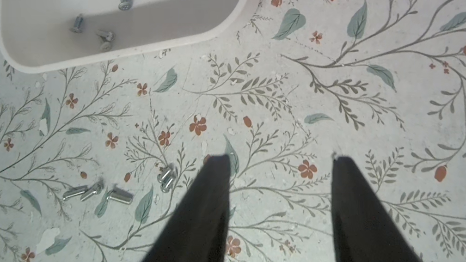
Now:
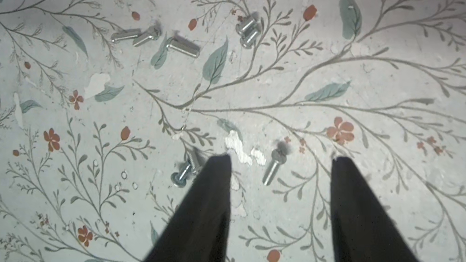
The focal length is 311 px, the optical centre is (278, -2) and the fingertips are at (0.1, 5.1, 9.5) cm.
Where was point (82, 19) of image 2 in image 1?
[38, 182]
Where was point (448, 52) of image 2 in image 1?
[289, 178]
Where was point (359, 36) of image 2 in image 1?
[238, 173]
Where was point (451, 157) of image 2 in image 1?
[300, 253]
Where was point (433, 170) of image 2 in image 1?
out of view
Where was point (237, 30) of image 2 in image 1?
[159, 179]
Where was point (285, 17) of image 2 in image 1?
[191, 165]
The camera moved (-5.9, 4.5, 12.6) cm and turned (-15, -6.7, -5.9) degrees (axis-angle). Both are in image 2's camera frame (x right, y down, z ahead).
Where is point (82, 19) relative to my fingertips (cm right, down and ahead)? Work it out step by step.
Match in image 1: (38, 182)
Lens distortion: small, but non-square pixels can throw off triangulation
Depth by eye: about 25.6 cm
Right of the camera = (x - centre x) * depth / focal length = (82 - 278) * 25.6 / 311 = -16.1 cm
Down from the camera = (y - centre y) * depth / focal length = (19 - (-2)) * 25.6 / 311 = 1.7 cm
Offset = (right, down, depth) - fingertips = (-16.1, 1.7, 25.6) - (0.1, 5.1, 9.5) = (-16.2, -3.4, 16.1) cm
Would closing now pinch that exact spot? no
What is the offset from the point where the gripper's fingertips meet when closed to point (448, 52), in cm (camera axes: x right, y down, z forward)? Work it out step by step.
Match in image 1: (289, 178)
Lens distortion: small
With the camera's turn undone = (289, 178) rotated by (15, 6.7, 5.9) degrees = (310, 85)
Disparity in x = 310 - 448 = -138 px
Pixels from centre = 310 - 278 = 32 px
Depth = (focal length * move right - pixels from centre * move ahead) / disparity = (311 * (-5.9) - 32 * 12.6) / (-138) = (-1834.9 - 403.2) / (-138) = -2238.1 / (-138) = 16.2 cm
Right of the camera: about 8.9 cm
Down from the camera: about 2.6 cm
Offset = (right, down, depth) - fingertips = (8.9, 2.6, 16.2) - (0.1, 5.1, 9.5) = (8.8, -2.5, 6.7) cm
Would closing now pinch that exact spot? no
